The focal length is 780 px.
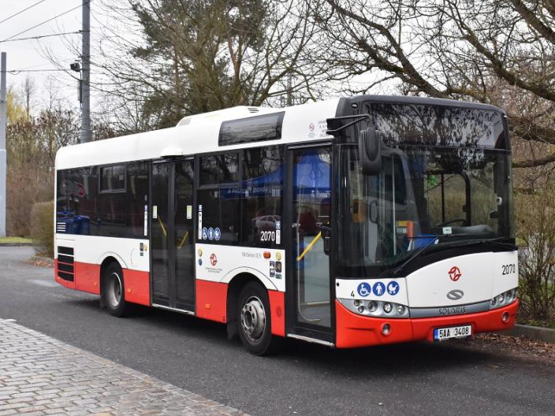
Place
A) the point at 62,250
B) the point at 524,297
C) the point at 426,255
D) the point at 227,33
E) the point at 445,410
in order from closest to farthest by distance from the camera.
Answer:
the point at 445,410
the point at 426,255
the point at 524,297
the point at 62,250
the point at 227,33

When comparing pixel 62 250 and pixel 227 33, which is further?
pixel 227 33

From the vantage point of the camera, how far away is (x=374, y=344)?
25.9ft

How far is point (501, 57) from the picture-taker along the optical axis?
1136 centimetres

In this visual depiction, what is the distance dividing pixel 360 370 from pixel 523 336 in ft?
8.93

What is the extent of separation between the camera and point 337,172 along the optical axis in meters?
8.03

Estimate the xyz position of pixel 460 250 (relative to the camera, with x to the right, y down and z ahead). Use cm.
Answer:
(195, 45, 828)

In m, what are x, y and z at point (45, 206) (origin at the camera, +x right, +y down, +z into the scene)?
(-7.12, -0.06, 23.94)

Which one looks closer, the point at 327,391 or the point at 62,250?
the point at 327,391

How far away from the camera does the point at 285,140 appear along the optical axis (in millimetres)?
8937

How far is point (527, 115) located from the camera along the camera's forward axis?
36.0 ft

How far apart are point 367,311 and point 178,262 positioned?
153 inches

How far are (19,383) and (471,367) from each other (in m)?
4.77

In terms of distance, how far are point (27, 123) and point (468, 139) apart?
126ft

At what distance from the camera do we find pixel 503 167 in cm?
890

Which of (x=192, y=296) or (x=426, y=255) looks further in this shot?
(x=192, y=296)

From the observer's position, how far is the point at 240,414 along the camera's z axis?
6451mm

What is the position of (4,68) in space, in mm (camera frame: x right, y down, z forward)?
(-12134, -6216, 34684)

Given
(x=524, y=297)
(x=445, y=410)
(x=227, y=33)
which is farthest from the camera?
(x=227, y=33)

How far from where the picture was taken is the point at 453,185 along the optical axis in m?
8.38

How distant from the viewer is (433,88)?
11656mm

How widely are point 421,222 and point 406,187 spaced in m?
0.40

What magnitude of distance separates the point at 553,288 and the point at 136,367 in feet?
17.9
